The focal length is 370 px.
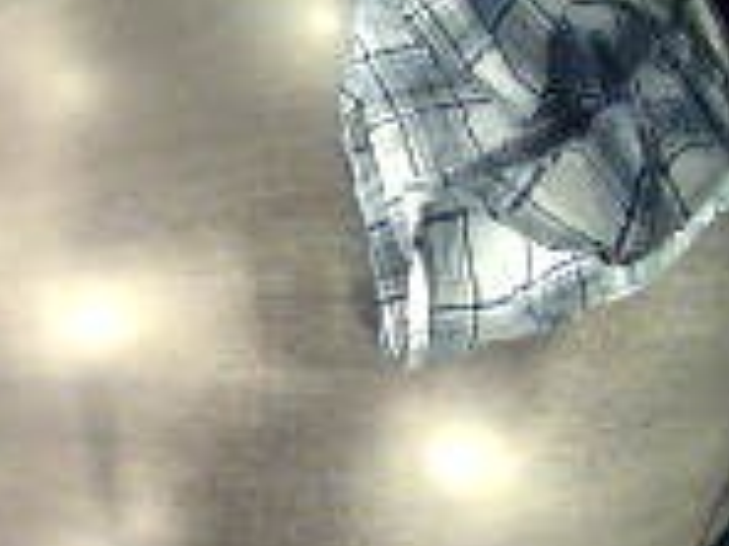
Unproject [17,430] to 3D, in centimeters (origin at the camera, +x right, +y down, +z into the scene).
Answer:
(-20.7, 10.0, 14.4)

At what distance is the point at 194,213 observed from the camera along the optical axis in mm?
162

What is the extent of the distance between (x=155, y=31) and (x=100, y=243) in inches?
4.64

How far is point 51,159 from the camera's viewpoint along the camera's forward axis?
14.7 cm

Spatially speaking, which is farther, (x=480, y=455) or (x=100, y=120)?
(x=480, y=455)

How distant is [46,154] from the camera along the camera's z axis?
0.15 meters

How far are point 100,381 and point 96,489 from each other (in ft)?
0.25

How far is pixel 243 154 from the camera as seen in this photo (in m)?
0.17

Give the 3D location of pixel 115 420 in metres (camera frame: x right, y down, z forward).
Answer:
(-0.127, 0.081, 0.157)

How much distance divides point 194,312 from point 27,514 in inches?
8.24

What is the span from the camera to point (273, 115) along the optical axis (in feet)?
0.55

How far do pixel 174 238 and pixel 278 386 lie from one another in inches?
3.46

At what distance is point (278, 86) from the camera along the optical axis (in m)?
0.17

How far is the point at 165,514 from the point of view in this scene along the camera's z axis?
0.539 feet

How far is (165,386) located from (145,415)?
2.2cm

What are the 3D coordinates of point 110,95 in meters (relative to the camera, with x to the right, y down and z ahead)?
(-0.116, -0.099, 0.153)

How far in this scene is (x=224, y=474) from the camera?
169mm

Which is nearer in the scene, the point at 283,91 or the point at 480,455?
the point at 283,91

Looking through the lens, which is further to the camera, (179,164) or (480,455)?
(480,455)

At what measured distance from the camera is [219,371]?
16.6cm

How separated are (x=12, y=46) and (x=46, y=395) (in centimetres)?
22.9
